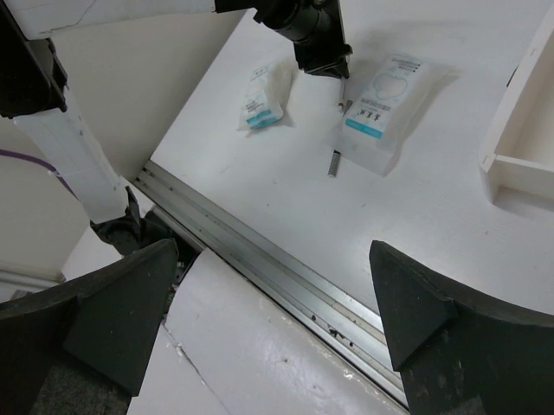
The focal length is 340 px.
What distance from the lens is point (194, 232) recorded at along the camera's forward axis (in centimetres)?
62.4

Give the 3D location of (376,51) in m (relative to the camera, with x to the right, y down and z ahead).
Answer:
(0.148, -0.247, 0.543)

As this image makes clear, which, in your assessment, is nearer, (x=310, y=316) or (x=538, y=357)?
(x=538, y=357)

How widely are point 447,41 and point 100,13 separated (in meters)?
0.438

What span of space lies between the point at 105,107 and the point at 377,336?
2.351 ft

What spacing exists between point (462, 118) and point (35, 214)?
83.1 cm

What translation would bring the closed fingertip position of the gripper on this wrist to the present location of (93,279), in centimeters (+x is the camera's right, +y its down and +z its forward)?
(-4.8, 0.2, -5.3)

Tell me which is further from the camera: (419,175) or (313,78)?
(313,78)

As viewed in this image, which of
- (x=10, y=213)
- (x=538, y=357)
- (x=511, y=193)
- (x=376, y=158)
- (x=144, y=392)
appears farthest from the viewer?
(x=10, y=213)

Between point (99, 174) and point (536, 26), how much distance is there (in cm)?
58.3

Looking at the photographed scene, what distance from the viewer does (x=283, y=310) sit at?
17.93 inches

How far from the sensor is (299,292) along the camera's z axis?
18.10 inches

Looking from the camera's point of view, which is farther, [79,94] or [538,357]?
[79,94]

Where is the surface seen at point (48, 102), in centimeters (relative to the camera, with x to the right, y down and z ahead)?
(-24.0, -10.4, 34.1)

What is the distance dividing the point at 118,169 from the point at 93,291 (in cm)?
81.0

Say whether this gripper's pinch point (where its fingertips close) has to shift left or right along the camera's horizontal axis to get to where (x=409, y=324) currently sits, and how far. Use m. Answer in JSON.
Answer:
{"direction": "right", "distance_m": 0.044}

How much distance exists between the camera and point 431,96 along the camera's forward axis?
18.01 inches

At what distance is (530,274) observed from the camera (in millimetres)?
325

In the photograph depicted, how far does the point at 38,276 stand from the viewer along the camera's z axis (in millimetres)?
770

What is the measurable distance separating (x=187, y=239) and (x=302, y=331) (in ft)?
0.948

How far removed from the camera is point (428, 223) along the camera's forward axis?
0.396 m

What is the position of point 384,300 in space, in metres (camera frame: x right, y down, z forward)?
(0.038, 0.036, 0.128)

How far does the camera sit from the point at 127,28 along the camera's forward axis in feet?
2.358

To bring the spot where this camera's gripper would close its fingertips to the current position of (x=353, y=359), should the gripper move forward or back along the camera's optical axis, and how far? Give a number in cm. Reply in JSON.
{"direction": "forward", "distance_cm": 23.7}

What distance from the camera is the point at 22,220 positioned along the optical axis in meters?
0.714

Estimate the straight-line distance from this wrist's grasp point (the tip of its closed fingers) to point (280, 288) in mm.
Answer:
343

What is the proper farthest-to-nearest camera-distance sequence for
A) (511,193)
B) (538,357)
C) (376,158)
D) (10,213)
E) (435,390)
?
(10,213)
(376,158)
(511,193)
(435,390)
(538,357)
